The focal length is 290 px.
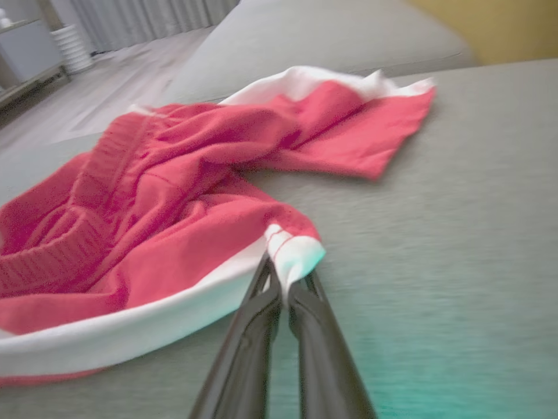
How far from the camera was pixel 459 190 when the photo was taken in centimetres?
15.0

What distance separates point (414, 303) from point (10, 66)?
2.944 meters

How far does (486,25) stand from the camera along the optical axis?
1.512ft

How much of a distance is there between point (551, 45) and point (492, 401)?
19.93 inches

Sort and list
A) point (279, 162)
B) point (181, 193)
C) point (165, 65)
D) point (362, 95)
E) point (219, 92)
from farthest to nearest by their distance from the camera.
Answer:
point (165, 65) → point (219, 92) → point (362, 95) → point (279, 162) → point (181, 193)

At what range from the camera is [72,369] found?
106mm

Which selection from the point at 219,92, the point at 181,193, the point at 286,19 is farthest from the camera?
the point at 286,19

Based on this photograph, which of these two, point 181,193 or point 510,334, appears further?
point 181,193

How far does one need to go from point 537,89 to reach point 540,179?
12.6 centimetres

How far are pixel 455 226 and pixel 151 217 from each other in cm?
14.5

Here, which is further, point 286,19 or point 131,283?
point 286,19

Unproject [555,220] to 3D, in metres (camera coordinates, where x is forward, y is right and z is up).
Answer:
(0.126, 0.126, -0.005)

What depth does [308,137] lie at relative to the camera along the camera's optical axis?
20.3cm

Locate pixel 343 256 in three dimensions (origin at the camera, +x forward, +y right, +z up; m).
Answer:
(0.131, 0.030, -0.022)

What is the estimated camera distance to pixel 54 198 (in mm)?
172

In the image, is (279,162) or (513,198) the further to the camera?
(279,162)

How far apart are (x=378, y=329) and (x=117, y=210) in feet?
0.474

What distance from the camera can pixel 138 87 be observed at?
1.953 m

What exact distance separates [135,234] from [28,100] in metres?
3.156

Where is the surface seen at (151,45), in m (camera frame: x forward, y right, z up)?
(3.039, -1.293, 1.664)

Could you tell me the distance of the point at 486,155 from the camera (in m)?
0.166

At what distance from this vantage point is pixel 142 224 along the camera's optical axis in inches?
5.52

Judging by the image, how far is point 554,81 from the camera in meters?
0.228
